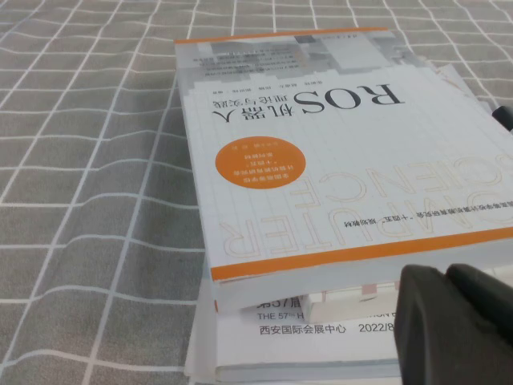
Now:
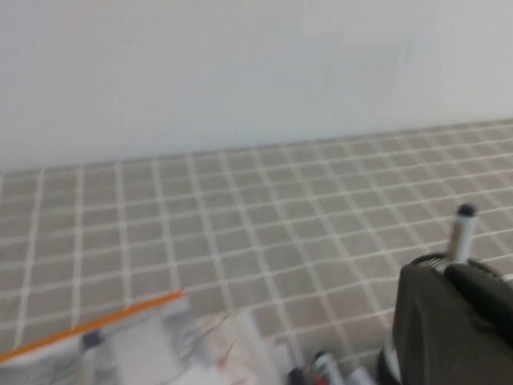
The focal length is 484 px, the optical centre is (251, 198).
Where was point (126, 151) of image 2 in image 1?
out of view
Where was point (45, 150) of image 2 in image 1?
out of view
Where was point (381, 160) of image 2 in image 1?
out of view
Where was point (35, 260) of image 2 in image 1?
[241, 26]
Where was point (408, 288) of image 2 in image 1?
on the gripper
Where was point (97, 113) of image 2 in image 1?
out of view
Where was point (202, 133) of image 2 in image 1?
out of view
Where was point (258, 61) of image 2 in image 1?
out of view
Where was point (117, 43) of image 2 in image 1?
out of view
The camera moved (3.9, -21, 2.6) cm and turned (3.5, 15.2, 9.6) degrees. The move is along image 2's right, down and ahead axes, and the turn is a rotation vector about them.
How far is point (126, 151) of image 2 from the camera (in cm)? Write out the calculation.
Same point in image 1: out of view, so can't triangulate
Depth ≈ 67.1 cm
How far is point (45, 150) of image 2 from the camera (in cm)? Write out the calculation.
Same point in image 1: out of view, so can't triangulate
Depth ≈ 63.7 cm
